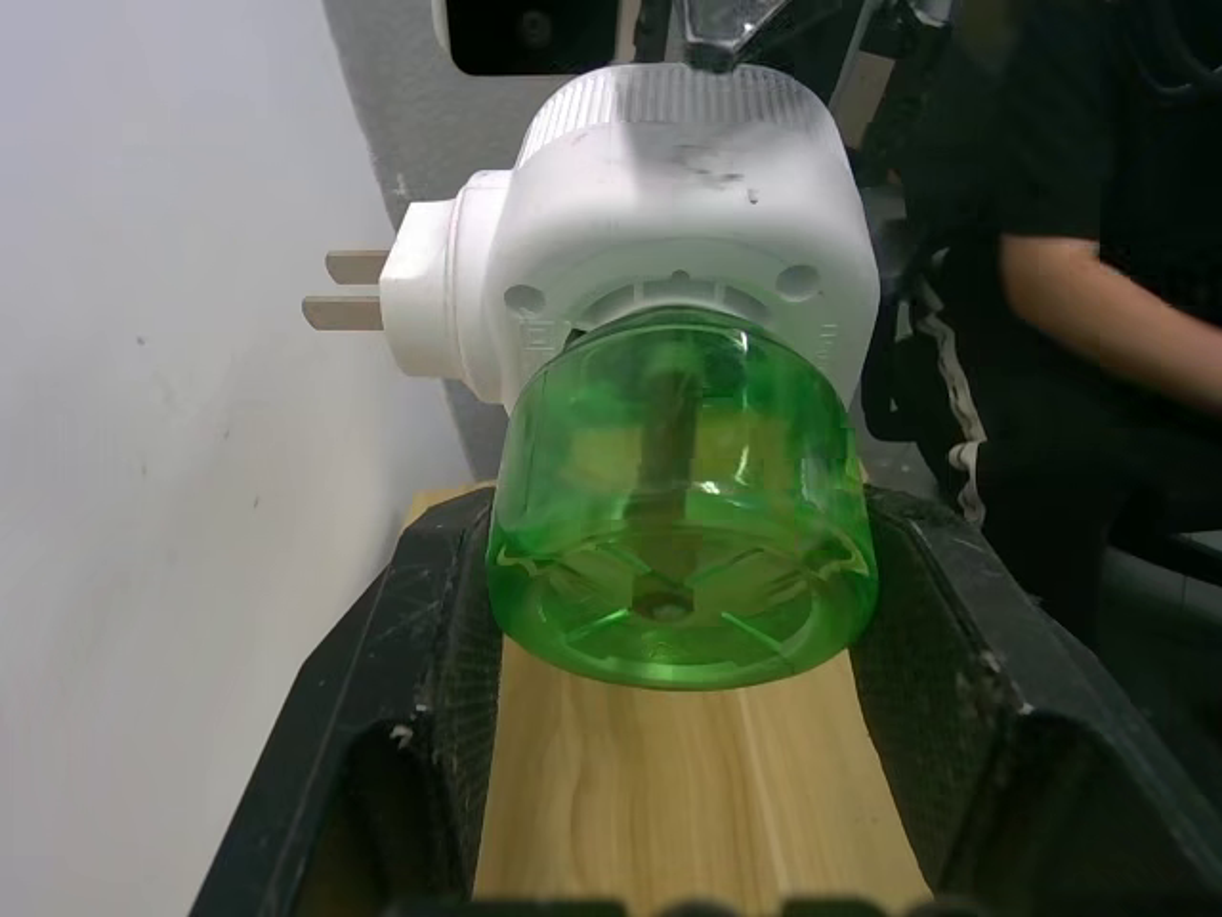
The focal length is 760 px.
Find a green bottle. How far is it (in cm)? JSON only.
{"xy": [680, 545], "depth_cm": 7.1}
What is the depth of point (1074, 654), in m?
0.063
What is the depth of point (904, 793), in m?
0.074
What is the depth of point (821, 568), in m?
0.074
